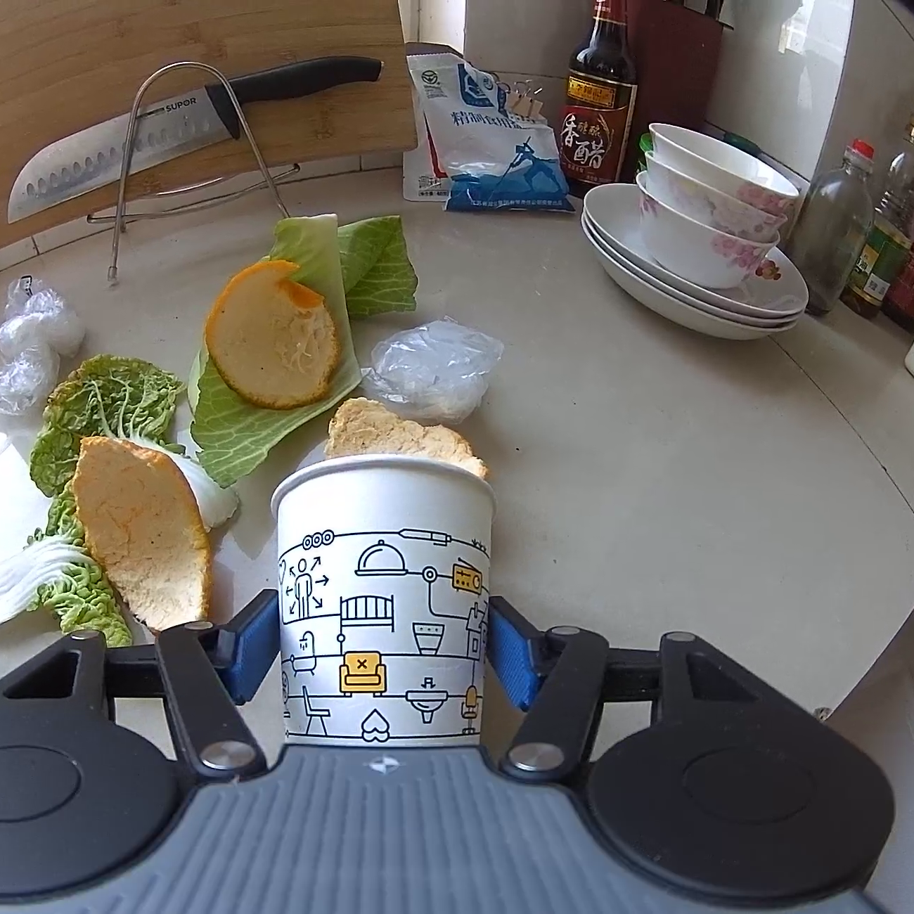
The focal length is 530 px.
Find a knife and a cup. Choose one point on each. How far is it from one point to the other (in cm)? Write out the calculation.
Knife: pixel (79, 163), depth ≈ 28.0 cm
Cup: pixel (384, 541), depth ≈ 11.4 cm
Gap across the image ≈ 32.9 cm
Depth gap = 28.0 - 11.4 = 16.6 cm
Distance = √(gap across the image² + depth gap²) = √(32.9² + 16.6²) = 36.9 cm
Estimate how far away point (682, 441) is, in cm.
24.2
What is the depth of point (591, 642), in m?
0.09
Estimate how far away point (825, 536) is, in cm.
20.5
